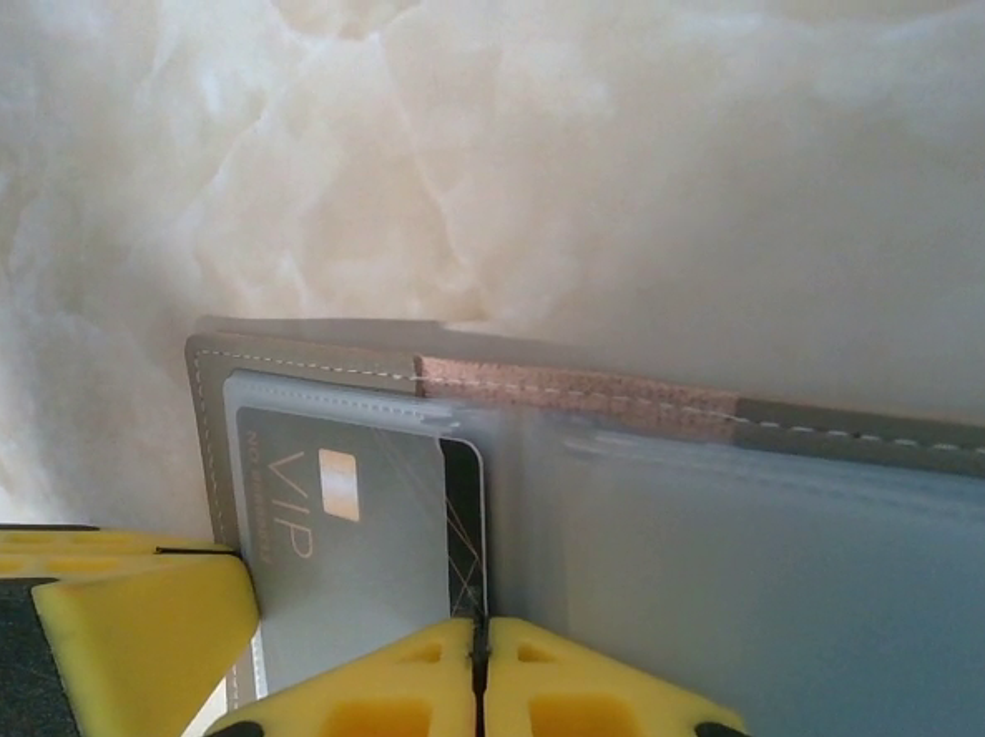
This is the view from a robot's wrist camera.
Input: Does the end effector have to travel left to line up with the grey card holder @ <801, 563>? Write 1 for yes and 0 for no.
Output: 0
